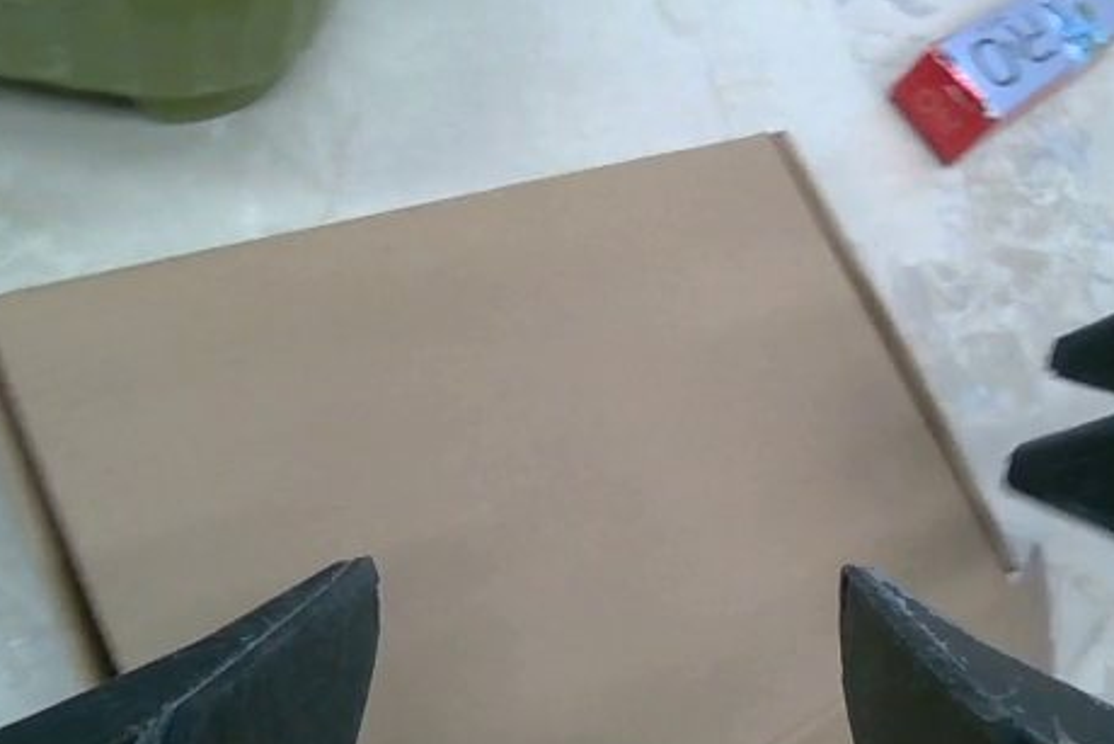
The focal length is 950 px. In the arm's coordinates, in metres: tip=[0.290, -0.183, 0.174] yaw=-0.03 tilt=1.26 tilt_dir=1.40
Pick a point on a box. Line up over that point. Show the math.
Box: pixel (475, 471)
Where the gripper would land: (456, 668)
Offset right in the image: about 0.001 m
Offset up in the image: about 0.051 m
Image right, in the arm's axes = (cos(yaw), sin(yaw)) = (cos(-0.03), sin(-0.03)) = (1.000, -0.030)
Image up, in the arm's axes = (-sin(yaw), cos(yaw)) = (0.030, 1.000)
Move = offset right * image right + offset up * image up = 0.001 * (1.000, -0.030) + 0.051 * (0.030, 1.000) = (0.003, 0.051) m
Goal = tip + move = (0.290, -0.183) + (0.003, 0.051) = (0.293, -0.132) m
Distance to move = sqrt(0.003^2 + 0.051^2) = 0.051 m
Already lined up (within 0.02 m)? 0.051 >= 0.02, so no
